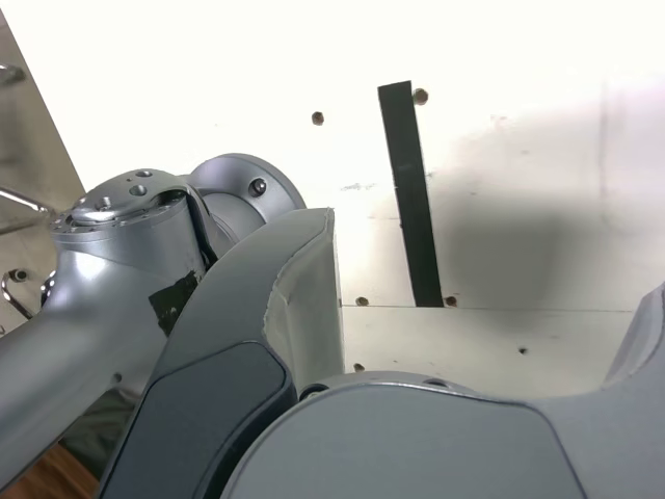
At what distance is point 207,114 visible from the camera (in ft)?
0.92

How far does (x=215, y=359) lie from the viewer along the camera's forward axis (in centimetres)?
7.4

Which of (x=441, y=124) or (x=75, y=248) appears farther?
(x=441, y=124)

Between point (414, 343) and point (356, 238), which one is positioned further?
point (414, 343)

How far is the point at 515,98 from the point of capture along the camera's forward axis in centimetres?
21.1

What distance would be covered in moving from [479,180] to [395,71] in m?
0.08

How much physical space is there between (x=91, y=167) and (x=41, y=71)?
0.261 feet

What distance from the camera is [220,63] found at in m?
0.26

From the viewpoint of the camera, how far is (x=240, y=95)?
0.27 meters

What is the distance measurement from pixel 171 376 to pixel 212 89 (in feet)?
0.80

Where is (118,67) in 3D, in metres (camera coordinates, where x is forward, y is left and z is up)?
(0.289, 0.151, 0.132)

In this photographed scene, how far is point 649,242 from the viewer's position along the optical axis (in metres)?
0.22

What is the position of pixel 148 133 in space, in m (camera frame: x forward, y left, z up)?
(0.307, 0.138, 0.089)

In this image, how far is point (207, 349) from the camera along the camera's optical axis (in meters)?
0.08

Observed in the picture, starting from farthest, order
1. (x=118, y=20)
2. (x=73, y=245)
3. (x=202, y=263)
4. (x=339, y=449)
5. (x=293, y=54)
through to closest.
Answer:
1. (x=118, y=20)
2. (x=293, y=54)
3. (x=202, y=263)
4. (x=73, y=245)
5. (x=339, y=449)

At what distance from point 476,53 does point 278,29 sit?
0.11 meters

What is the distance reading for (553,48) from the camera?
196 millimetres

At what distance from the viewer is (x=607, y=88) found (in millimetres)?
195

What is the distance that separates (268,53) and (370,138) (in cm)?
8.1

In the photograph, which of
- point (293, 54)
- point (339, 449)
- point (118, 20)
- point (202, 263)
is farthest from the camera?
point (118, 20)

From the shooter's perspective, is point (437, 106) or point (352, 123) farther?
point (352, 123)

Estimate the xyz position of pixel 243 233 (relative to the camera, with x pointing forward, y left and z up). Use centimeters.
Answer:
(25.5, 5.4, 1.1)

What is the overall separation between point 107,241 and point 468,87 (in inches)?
7.79
